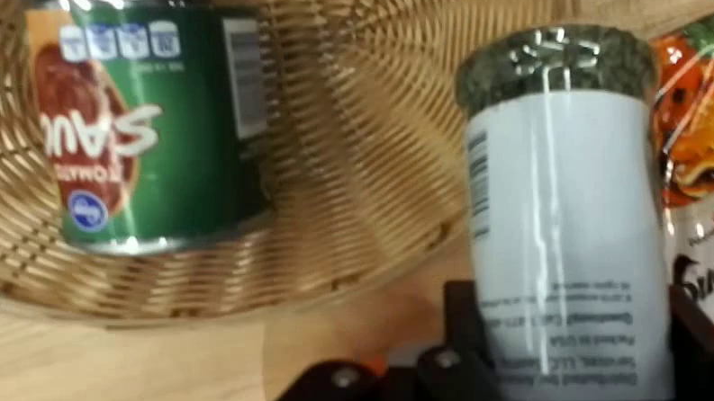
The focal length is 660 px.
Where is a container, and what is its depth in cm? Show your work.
Position in the image: (556, 85)
Opposite edges: (473, 256), (663, 246)
Size in the image = sqrt((663 - 473)^2 + (256 - 246)^2) = 190 px
True size ≈ 4.1 cm
Depth = focal length * true size / size in the image = 660 * 4.1 / 190 = 14.2 cm
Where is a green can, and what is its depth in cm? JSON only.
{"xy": [144, 39], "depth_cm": 17.1}
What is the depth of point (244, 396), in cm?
28.8
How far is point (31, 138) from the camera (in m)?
0.234
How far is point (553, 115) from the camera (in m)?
0.136
